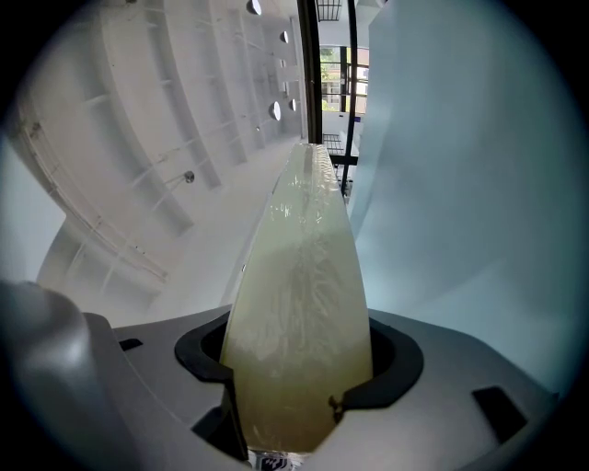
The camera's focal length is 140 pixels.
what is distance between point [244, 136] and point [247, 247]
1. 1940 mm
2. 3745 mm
2

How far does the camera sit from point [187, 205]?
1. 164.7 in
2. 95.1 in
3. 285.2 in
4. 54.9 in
2

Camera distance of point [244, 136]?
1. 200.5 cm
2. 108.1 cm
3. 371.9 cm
3

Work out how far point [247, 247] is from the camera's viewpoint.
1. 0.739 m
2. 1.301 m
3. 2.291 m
3

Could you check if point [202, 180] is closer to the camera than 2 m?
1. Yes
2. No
2

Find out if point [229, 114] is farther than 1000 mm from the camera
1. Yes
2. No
1

